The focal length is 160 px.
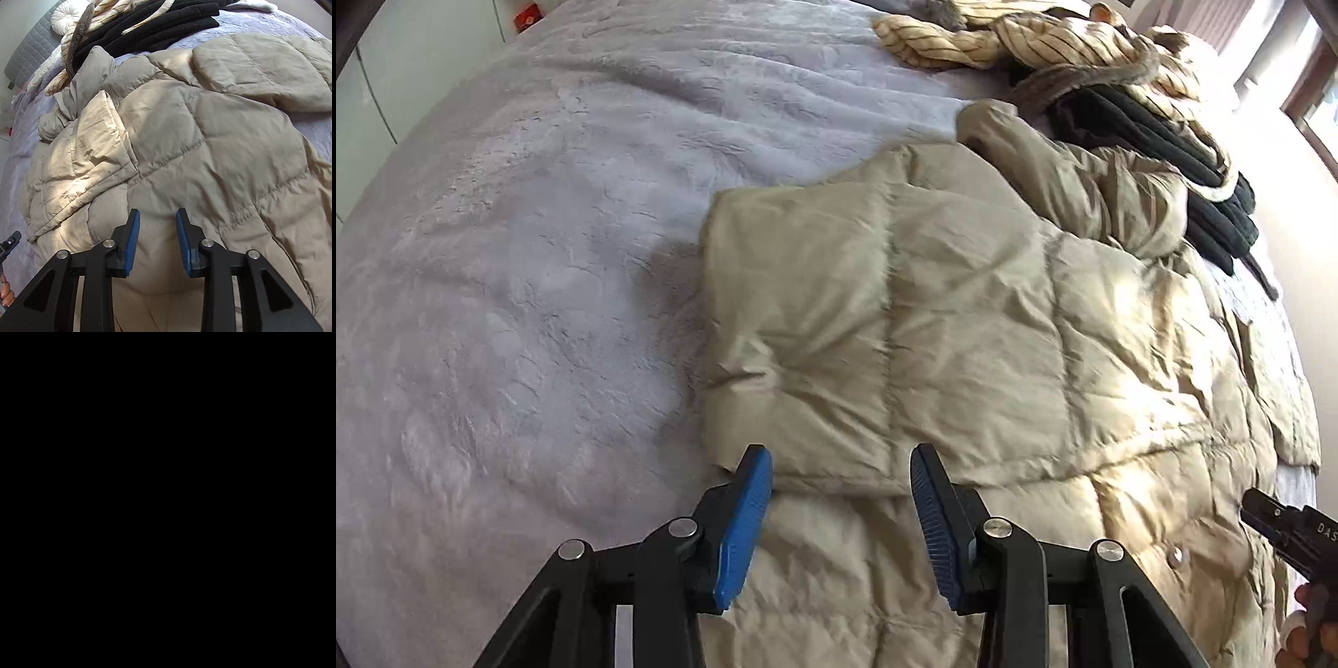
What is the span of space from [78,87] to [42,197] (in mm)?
197

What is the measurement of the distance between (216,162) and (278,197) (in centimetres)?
5.9

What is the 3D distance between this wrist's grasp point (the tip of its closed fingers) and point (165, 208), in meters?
0.010

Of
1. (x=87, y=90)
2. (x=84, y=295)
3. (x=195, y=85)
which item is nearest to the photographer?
(x=84, y=295)

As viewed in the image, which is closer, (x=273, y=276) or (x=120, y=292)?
(x=273, y=276)

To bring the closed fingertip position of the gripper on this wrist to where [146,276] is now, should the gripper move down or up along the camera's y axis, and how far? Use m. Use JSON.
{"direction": "down", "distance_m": 0.051}

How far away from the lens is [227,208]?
0.361 ft

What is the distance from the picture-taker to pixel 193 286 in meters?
0.093

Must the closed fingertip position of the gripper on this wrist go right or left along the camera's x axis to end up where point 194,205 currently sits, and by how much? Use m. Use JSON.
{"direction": "right", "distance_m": 0.028}

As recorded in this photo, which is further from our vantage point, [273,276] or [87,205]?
[87,205]

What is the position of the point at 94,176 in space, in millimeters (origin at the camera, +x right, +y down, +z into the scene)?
(-83, 12, 171)

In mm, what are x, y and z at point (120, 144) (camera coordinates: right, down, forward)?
(-49, -23, 165)

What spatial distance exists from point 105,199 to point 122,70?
0.603 feet

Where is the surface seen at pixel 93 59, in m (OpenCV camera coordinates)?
(-0.116, -0.178, 0.195)

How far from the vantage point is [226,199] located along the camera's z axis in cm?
11.2

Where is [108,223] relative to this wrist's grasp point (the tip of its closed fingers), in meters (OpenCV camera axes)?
(-0.055, 0.017, 0.024)

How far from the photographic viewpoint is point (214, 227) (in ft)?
0.364

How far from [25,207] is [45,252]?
14.9 cm

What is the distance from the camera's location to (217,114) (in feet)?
0.445

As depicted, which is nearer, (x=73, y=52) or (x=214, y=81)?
(x=214, y=81)

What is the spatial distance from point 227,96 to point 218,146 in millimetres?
55

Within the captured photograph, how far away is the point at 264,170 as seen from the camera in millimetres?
105

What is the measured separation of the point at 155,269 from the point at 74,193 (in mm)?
142

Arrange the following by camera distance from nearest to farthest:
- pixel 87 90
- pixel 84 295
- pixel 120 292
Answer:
pixel 84 295 < pixel 120 292 < pixel 87 90

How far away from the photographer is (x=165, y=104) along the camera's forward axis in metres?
0.166

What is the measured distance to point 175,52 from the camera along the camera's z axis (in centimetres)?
18.9

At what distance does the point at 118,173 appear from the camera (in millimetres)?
163
